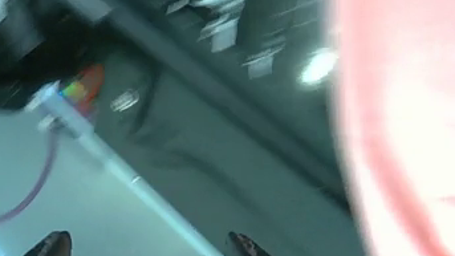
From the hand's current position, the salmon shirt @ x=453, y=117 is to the right.
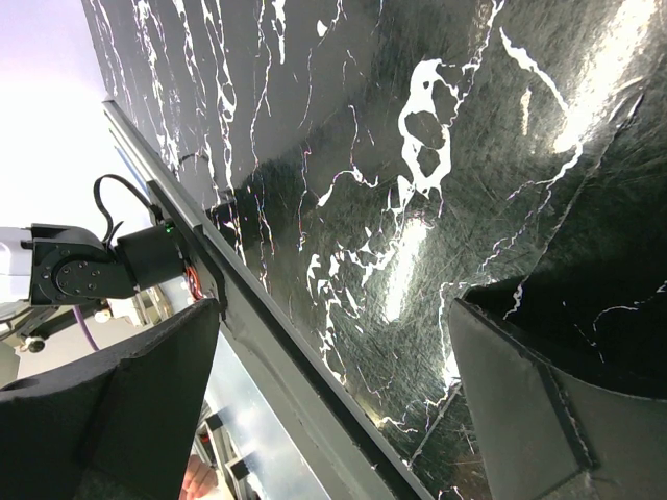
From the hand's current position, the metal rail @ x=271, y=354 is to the left.
